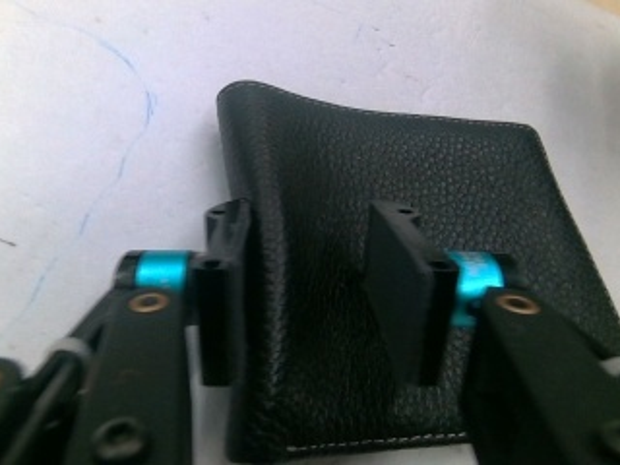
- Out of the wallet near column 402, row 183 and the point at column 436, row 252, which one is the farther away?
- The wallet near column 402, row 183
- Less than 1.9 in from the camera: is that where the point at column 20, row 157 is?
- No
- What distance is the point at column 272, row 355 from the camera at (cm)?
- 8.1 cm
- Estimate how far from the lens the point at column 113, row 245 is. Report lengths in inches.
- 4.0 in
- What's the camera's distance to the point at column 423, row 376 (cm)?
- 7.6 cm
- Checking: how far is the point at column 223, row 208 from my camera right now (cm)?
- 9.0 cm
